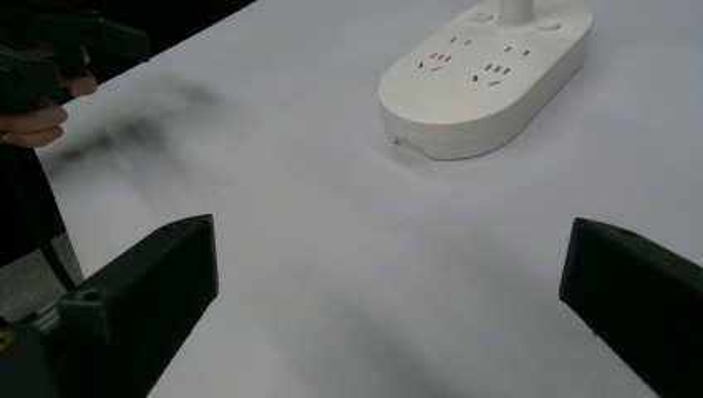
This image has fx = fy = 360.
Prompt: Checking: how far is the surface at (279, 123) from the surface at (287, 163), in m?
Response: 0.057 m

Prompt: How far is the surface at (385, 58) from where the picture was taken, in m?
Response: 0.338 m

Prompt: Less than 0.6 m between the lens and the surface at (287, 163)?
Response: yes

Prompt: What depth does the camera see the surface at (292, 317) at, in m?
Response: 0.188 m

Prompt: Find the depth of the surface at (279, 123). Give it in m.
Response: 0.314 m

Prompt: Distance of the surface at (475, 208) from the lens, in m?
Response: 0.203 m

